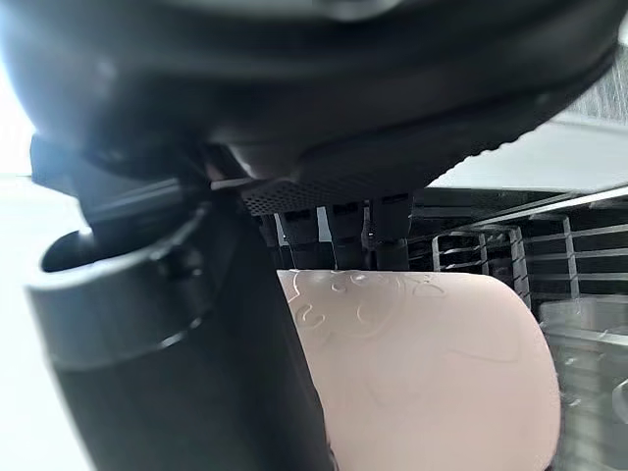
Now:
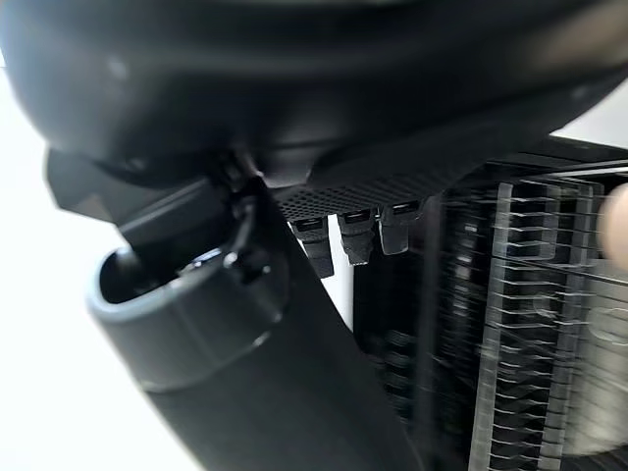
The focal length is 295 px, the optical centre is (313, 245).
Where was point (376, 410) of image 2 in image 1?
on the gripper
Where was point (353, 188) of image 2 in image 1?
on the gripper
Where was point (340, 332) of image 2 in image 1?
on the gripper
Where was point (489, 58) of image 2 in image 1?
on the gripper
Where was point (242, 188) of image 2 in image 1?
moved
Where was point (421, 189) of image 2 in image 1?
on the gripper
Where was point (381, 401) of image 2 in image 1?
on the gripper
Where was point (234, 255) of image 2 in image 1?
moved
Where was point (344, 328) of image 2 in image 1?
on the gripper
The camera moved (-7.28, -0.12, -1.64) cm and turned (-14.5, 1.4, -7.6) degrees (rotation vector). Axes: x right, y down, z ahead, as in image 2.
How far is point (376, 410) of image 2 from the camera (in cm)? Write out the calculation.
Same point in image 1: it moves with the camera, so can't triangulate
Depth by eye ≈ 7.4 cm
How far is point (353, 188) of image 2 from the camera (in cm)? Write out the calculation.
Same point in image 1: it moves with the camera, so can't triangulate
Depth by eye ≈ 8.1 cm
